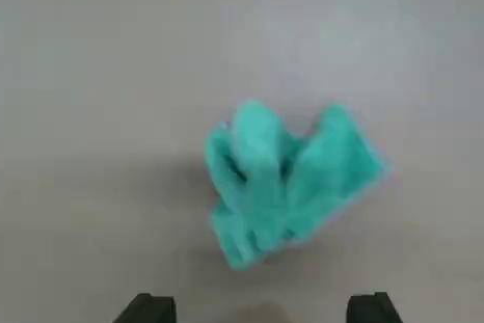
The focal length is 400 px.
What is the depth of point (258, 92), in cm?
31.0
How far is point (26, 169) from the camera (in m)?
0.322
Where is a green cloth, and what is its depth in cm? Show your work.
Location: (280, 182)
Endpoints: (212, 213), (351, 119)
Size in the image = √((351 - 212)² + (213 - 119)²) = 168 px
Physical size ≈ 12.2 cm
Distance = focal length × physical size / size in the image = 400 × 12.2 / 168 = 29.0 cm
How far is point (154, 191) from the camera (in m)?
0.324
